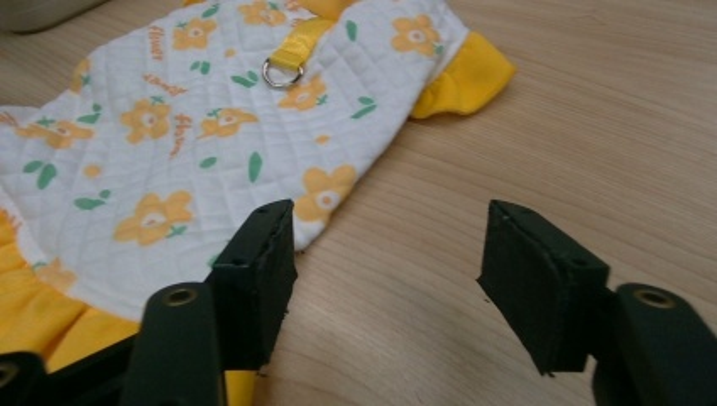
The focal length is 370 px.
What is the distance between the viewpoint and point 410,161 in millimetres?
176

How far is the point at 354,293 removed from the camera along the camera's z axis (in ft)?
0.456

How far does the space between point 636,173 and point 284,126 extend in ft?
0.535

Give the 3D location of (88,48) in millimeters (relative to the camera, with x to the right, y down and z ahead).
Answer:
(-195, -112, 264)

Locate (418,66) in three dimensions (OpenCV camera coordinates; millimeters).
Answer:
(30, -67, 180)

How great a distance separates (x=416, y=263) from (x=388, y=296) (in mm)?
18

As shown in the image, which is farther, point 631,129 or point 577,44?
point 577,44

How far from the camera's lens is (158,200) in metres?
0.156

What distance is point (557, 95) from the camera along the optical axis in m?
0.195

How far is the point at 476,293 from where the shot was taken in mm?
135

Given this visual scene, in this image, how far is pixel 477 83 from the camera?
188mm

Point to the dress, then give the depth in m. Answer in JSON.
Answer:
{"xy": [168, 144], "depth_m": 0.183}

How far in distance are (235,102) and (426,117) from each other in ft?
0.337

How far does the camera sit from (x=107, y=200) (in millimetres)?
163

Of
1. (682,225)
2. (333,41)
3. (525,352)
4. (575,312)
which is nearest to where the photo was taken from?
(575,312)

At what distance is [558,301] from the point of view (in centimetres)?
6.7

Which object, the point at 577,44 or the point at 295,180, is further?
the point at 577,44

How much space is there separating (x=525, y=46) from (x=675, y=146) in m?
0.100
